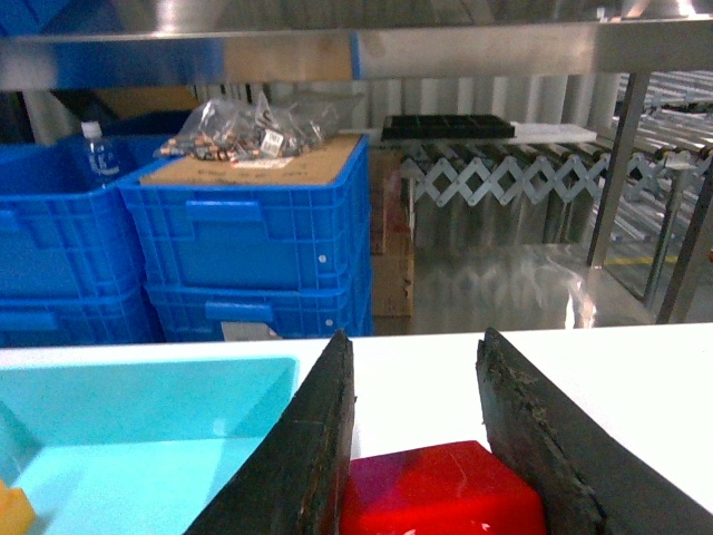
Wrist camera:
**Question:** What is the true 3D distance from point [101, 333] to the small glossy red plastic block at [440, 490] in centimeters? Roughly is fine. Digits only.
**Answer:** 72

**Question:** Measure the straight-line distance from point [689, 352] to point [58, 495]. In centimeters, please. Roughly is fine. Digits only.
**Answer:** 74

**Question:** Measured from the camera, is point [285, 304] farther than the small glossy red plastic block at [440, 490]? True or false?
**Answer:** true

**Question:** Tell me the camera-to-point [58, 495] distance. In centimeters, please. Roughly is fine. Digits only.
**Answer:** 41

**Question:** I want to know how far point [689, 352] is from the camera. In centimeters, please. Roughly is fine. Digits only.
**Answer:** 59

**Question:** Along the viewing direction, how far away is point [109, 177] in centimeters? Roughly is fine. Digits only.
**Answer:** 90

